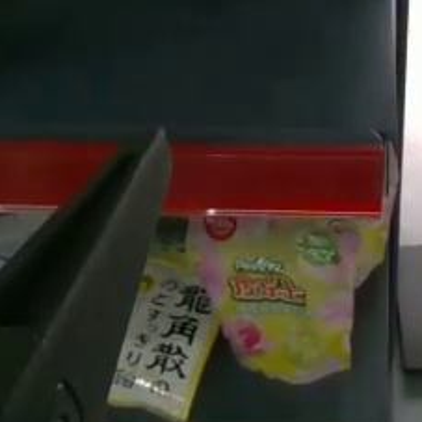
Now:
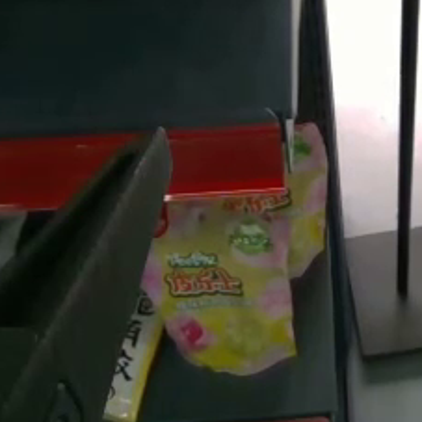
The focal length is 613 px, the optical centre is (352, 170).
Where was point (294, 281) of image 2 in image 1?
[356, 294]
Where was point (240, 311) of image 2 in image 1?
[300, 320]
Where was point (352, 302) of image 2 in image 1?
[397, 312]
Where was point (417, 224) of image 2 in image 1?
out of view
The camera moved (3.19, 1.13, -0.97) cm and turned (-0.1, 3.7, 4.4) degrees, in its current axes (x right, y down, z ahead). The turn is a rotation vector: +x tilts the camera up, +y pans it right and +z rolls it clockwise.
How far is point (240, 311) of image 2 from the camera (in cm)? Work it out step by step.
Match in image 1: (300, 320)
Lens distortion: small
With the camera's turn undone = (300, 320) rotated by (0.1, -3.7, -4.4) degrees = (272, 325)
Disparity in x = 272 − 240 = 32 px
Pixels from centre = 272 − 352 = -80 px
Depth = (focal length × move right − pixels from centre × move ahead) / disparity = (613 × 3.19 − (-80) × (-0.97)) / 32 = (1955.47 − 77.6) / 32 = 1877.87 / 32 = 58.7 cm
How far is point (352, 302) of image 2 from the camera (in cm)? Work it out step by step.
Match in image 1: (397, 312)
Lens distortion: small
With the camera's turn undone = (397, 312) rotated by (0.1, -3.7, -4.4) degrees = (368, 308)
Disparity in x = 368 − 352 = 16 px
Pixels from centre = 368 − 352 = 16 px
Depth = (focal length × move right − pixels from centre × move ahead) / disparity = (613 × 3.19 − 16 × (-0.97)) / 16 = (1955.47 − (-15.52)) / 16 = 1970.99 / 16 = 123.2 cm
